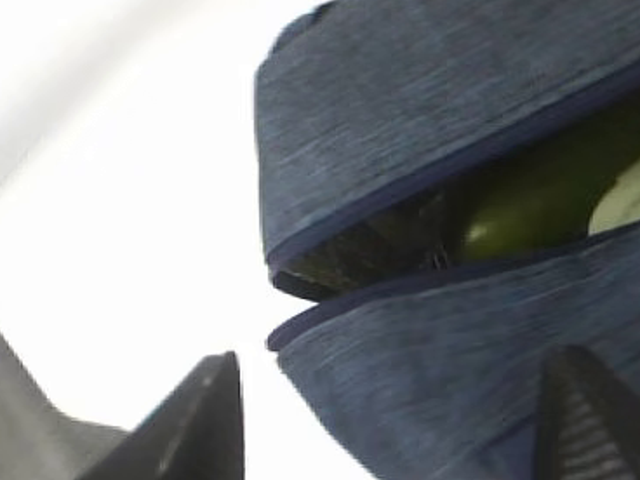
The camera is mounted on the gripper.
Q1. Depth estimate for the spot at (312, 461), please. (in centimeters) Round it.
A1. ~38 cm.

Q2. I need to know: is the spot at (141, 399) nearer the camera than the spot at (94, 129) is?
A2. Yes.

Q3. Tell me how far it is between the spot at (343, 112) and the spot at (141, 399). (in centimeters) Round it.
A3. ~25 cm.

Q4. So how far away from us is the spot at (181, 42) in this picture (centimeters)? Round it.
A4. ~51 cm.

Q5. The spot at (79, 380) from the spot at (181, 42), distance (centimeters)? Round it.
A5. ~20 cm.

